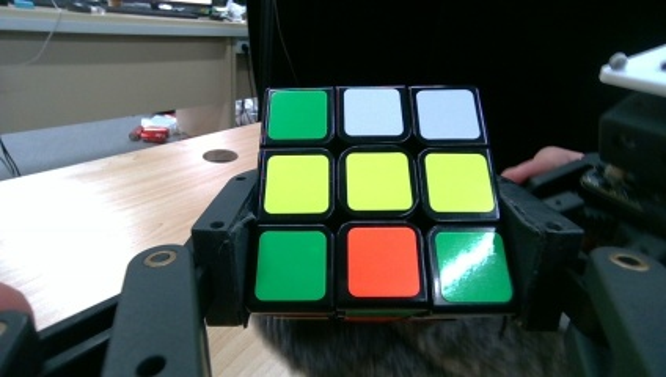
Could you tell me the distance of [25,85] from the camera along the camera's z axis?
3.911ft

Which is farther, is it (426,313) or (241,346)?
(241,346)

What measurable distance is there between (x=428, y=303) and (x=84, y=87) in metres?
1.668

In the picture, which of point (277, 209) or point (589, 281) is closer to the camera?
point (589, 281)

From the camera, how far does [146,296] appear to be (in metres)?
0.060

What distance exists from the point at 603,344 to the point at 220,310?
78 millimetres

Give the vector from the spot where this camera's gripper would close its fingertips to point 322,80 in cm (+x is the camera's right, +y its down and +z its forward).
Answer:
(-5.2, -46.4, 135.3)

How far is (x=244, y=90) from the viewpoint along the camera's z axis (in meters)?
2.003

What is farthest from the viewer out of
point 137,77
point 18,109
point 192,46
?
point 192,46

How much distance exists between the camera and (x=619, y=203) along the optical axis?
0.503 feet

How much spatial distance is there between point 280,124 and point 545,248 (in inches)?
2.97

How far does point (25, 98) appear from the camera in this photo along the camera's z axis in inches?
47.40

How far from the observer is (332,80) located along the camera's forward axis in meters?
1.436

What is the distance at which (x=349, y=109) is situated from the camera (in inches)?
4.10

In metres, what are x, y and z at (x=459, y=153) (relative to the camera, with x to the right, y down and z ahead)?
(0.036, -0.010, 0.095)

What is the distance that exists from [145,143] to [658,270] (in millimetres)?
2362

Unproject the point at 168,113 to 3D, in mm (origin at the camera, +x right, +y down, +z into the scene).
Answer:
(-1103, -503, 2288)

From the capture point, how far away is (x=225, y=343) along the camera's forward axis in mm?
230

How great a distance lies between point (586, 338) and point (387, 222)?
0.153 ft

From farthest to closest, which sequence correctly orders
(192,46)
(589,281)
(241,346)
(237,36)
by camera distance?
(237,36) > (192,46) > (241,346) > (589,281)

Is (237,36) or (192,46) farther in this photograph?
(237,36)

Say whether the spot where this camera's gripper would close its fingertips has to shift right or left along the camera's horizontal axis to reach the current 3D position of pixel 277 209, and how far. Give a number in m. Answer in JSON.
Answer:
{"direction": "left", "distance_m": 0.025}

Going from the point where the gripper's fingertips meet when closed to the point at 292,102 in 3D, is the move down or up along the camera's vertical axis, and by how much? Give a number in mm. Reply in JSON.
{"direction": "up", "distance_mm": 29}

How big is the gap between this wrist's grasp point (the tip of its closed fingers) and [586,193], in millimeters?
128

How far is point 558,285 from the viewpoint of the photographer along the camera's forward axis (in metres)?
0.075

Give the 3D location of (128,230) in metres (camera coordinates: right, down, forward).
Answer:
(-0.194, 0.040, 0.322)

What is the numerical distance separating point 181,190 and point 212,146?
0.456 ft
